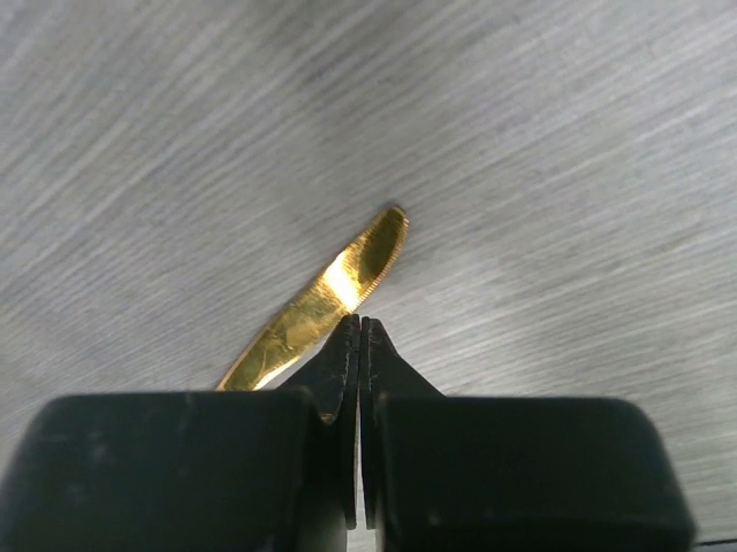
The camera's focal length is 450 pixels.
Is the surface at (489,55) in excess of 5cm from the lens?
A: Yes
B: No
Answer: A
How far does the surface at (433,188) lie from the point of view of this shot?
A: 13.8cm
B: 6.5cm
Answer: A
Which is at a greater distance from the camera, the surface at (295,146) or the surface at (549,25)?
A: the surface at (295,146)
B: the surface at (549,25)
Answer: A
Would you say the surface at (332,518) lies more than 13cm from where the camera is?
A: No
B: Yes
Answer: A
